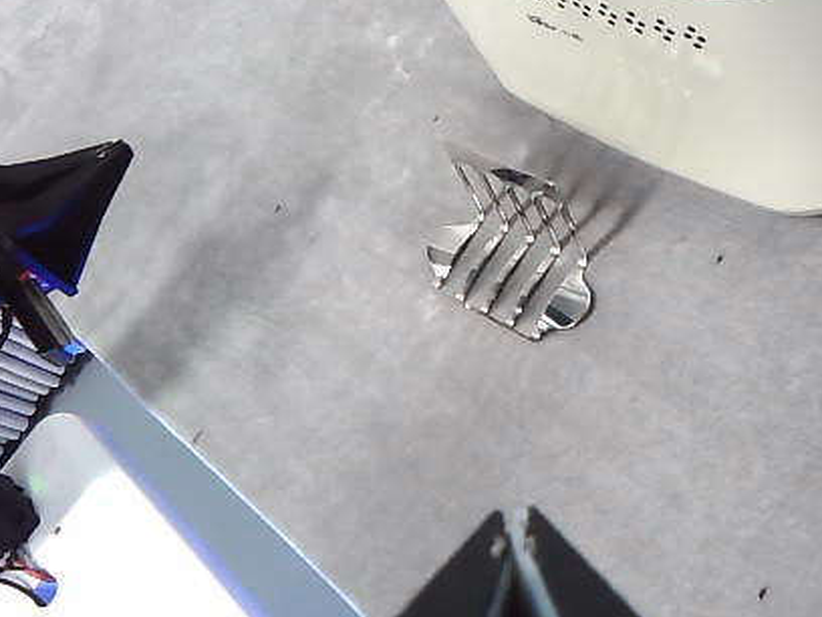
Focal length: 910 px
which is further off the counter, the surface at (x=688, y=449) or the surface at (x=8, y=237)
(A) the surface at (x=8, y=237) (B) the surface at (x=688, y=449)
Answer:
(A)
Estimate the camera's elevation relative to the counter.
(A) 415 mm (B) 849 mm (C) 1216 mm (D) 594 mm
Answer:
(A)
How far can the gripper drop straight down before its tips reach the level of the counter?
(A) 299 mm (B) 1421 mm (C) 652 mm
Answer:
(A)
